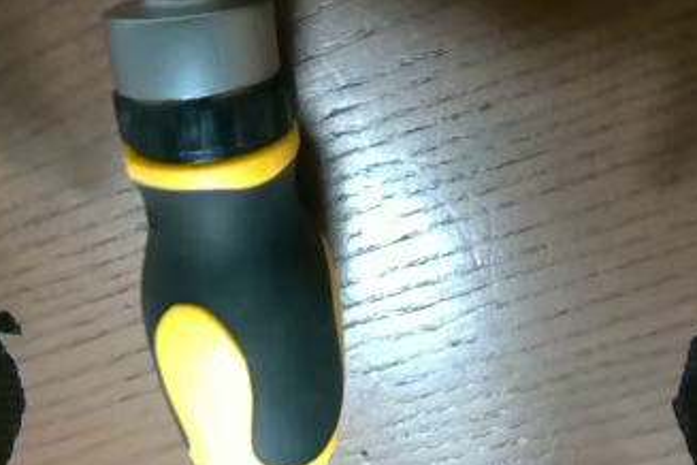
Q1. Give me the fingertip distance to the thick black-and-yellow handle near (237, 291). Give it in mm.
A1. 21 mm, roughly.

